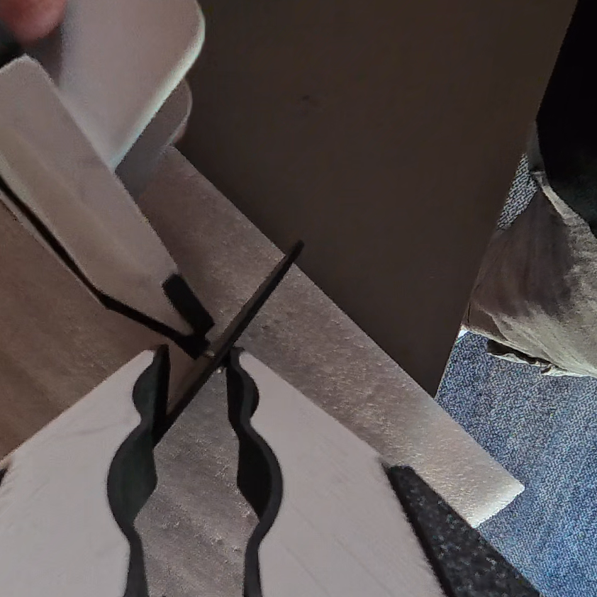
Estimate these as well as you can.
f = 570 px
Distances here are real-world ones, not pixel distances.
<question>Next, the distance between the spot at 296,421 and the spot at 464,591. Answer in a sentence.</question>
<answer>From the spot at 296,421 to the spot at 464,591 it is 42mm.</answer>
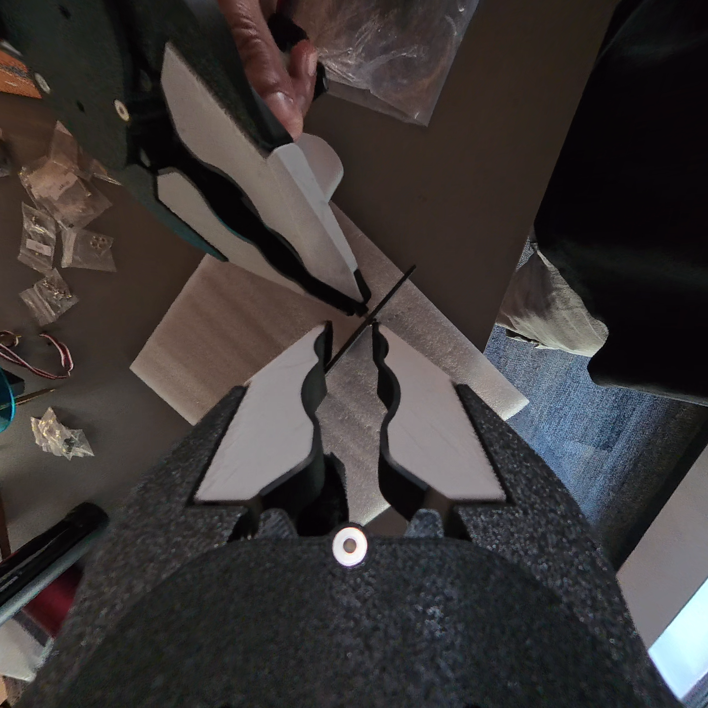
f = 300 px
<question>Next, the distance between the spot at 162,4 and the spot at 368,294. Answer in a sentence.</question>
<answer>From the spot at 162,4 to the spot at 368,294 it is 106mm.</answer>
